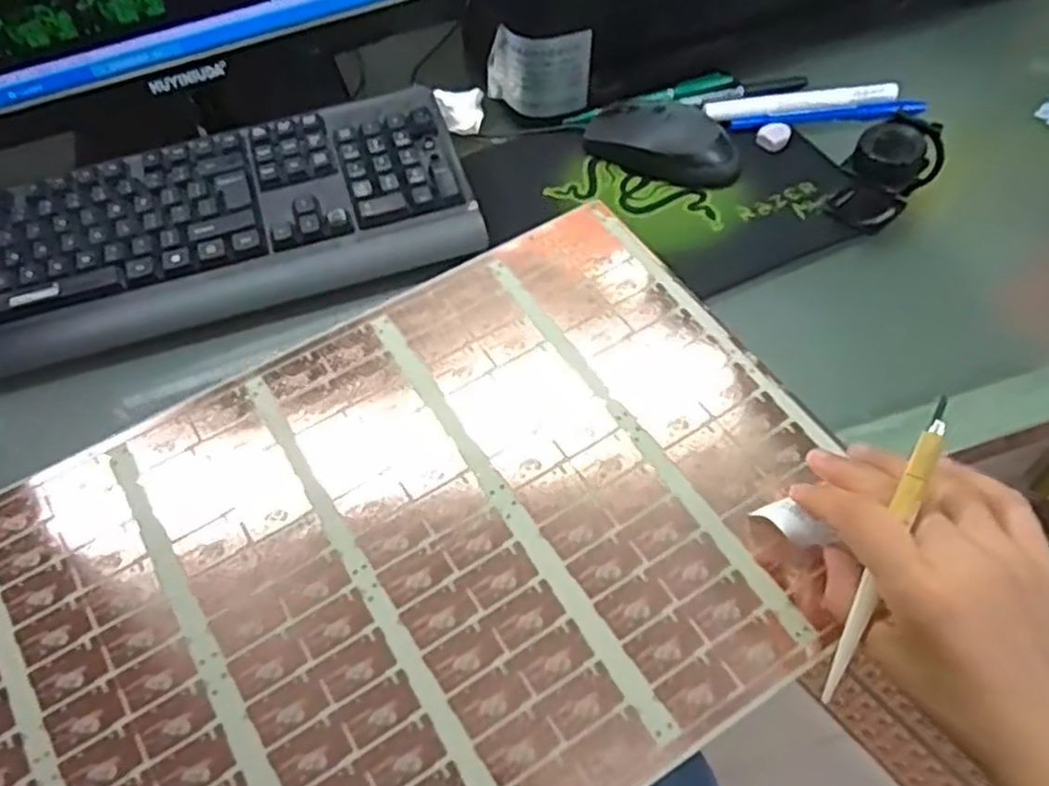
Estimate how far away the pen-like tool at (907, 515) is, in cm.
32.4
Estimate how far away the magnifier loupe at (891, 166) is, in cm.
48.4
